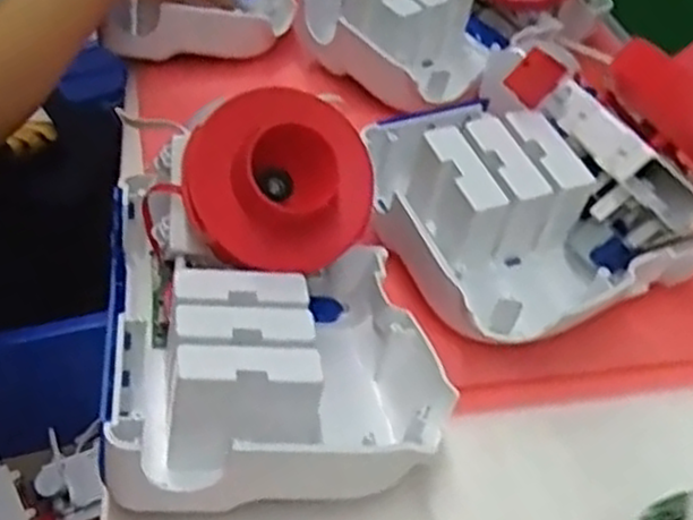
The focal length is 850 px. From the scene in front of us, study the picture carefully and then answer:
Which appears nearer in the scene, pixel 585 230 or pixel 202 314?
pixel 202 314

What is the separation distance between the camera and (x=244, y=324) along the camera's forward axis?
1.152 ft

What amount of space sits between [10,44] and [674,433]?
40.3cm

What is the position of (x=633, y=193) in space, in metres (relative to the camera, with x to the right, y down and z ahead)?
(0.137, -0.032, 0.439)

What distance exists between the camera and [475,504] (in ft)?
1.241

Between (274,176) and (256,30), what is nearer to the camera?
(274,176)

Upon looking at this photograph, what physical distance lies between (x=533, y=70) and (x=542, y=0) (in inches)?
6.46

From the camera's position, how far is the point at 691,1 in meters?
1.822

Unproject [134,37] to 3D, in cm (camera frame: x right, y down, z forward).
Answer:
(-16.4, -17.1, 64.3)

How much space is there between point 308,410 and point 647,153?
0.207 metres

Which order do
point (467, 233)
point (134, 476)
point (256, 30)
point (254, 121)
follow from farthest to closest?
point (256, 30) > point (467, 233) > point (254, 121) > point (134, 476)

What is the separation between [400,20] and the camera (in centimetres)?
57.9

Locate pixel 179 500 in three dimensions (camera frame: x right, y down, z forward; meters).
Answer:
(-0.067, 0.097, 0.332)

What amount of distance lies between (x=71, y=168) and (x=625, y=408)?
0.504 meters

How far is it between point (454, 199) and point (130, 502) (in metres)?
0.212

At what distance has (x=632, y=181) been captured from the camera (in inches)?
17.11

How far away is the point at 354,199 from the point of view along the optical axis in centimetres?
39.5

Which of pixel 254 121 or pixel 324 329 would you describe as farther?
pixel 324 329

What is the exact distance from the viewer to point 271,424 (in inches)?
13.54

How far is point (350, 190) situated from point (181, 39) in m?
0.297

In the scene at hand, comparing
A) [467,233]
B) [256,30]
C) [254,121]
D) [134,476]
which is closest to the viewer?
[134,476]

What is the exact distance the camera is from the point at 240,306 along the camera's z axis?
0.360 metres

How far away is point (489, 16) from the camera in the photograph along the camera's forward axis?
67.8 cm
